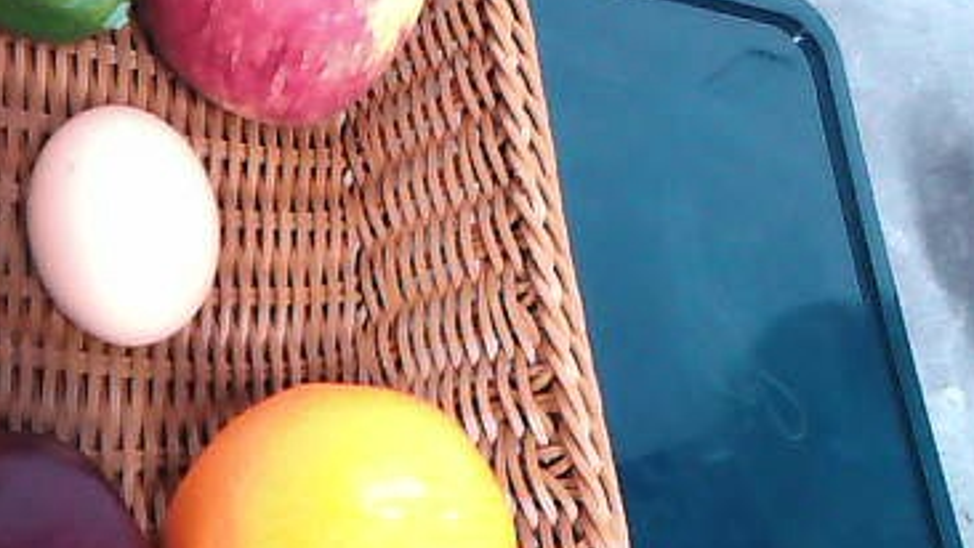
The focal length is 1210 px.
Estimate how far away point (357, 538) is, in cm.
24.5
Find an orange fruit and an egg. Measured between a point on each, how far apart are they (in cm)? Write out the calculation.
Orange fruit: pixel (339, 525), depth ≈ 24.4 cm
Egg: pixel (121, 219), depth ≈ 27.0 cm
Gap in the image plane ≈ 8.3 cm
Depth gap = 27.0 − 24.4 = 2.6 cm
Total distance = √(gap in the image plane² + depth gap²) = √(8.3² + 2.6²) = 8.7 cm
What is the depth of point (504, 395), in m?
0.302
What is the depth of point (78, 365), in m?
0.295
